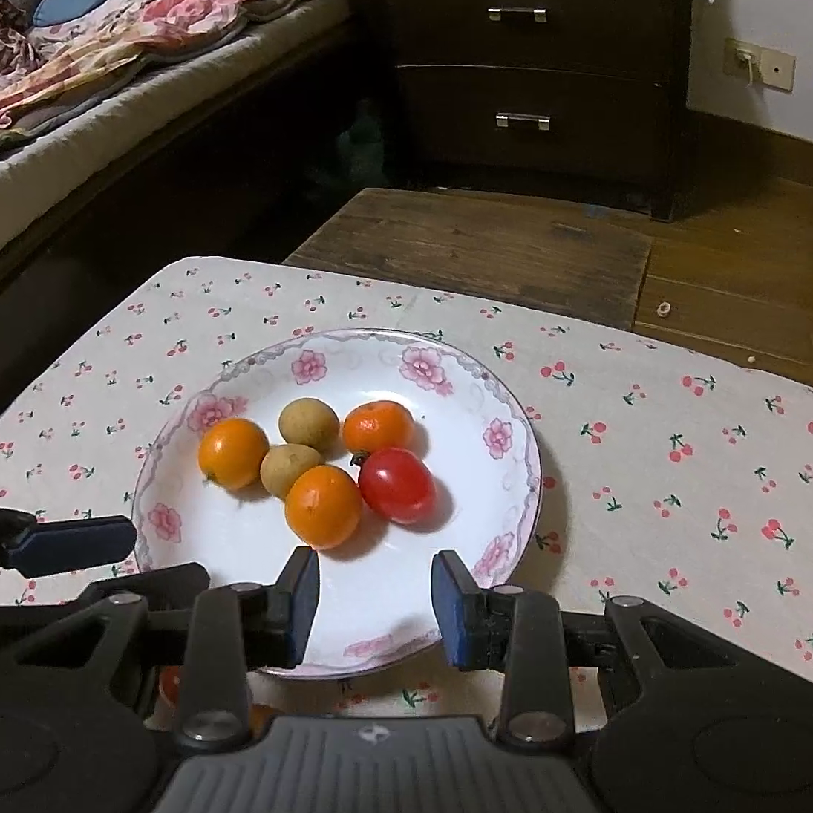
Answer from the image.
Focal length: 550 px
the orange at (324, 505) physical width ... 3.4 cm
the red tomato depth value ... 23.8 cm
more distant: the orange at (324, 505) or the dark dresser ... the dark dresser
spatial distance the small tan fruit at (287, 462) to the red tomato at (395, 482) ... 5.2 cm
